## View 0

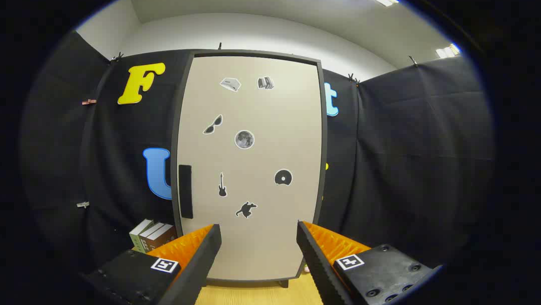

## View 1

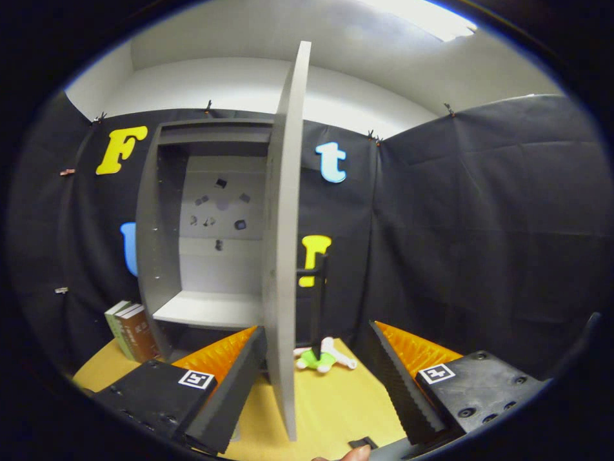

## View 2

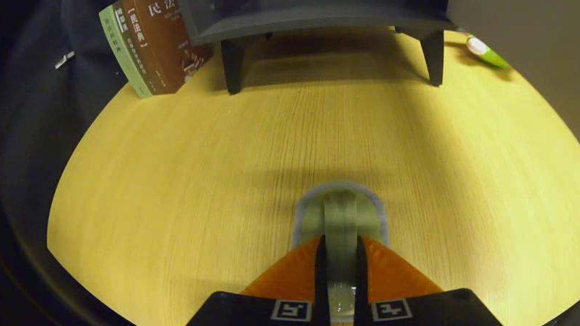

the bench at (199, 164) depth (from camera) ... 11 inches
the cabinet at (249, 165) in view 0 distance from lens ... 15 inches
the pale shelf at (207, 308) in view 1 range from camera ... 22 inches
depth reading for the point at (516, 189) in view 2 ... 7 inches
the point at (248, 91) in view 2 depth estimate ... 14 inches
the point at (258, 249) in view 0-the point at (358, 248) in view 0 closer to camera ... The point at (358, 248) in view 0
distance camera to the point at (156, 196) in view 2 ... 11 inches
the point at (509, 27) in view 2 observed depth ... 4 inches
